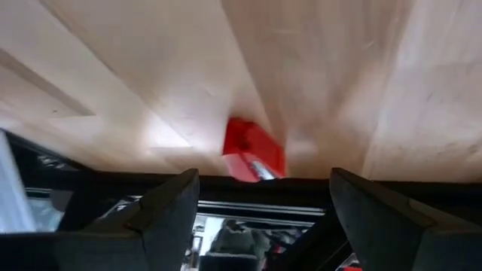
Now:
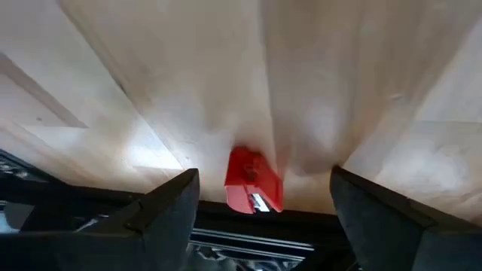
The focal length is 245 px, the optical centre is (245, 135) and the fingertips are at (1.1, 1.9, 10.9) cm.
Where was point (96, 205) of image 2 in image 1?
[124, 187]
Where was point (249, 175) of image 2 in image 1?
[247, 145]
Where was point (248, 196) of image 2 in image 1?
[248, 164]
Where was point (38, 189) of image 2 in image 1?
[73, 177]
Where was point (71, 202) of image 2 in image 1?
[103, 187]
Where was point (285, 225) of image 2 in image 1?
[294, 192]
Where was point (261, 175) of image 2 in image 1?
[257, 143]
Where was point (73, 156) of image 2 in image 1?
[97, 145]
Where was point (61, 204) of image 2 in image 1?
[95, 189]
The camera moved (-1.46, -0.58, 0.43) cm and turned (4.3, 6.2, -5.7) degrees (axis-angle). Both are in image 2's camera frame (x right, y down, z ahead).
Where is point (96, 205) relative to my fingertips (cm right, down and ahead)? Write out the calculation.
Same point in image 1: (124, 187)
Lens distortion: small, but the shift is too small to rely on once the turn is undone
Estimated depth: about 19.7 cm
Right of the camera: about -12.2 cm
Down from the camera: about 5.7 cm
From the fingertips = (right, down, depth) - fingertips = (-12.2, 5.7, 19.7) - (1.1, 1.9, 10.9) = (-13.3, 3.8, 8.8) cm
If I closed now, would that point be between the fingertips? no
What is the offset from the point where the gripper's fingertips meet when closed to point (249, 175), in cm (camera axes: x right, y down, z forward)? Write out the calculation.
Same point in image 1: (247, 145)
Lens distortion: small
With the camera's turn undone = (247, 145) rotated by (-4.3, -6.2, 5.7) degrees = (218, 162)
Shift in x = 218 - 249 = -31 px
Pixels from centre = 218 - 245 = -27 px
Depth = (focal length * move right - pixels from centre * move ahead) / shift = (245 * (-1.46) - (-27) * 0.43) / (-31) = (-357.7 - (-11.61)) / (-31) = -346.09 / (-31) = 11.2 cm
Right of the camera = (x - centre x) * depth / focal length = (249 - 245) * 11.2 / 245 = 0.2 cm
Down from the camera = (y - centre y) * depth / focal length = (175 - 135) * 11.2 / 245 = 1.8 cm
From the fingertips = (right, down, depth) - fingertips = (0.2, 1.8, 11.2) - (1.1, 1.9, 10.9) = (-0.9, -0.1, 0.3) cm
If I closed now, would that point be between the fingertips? yes
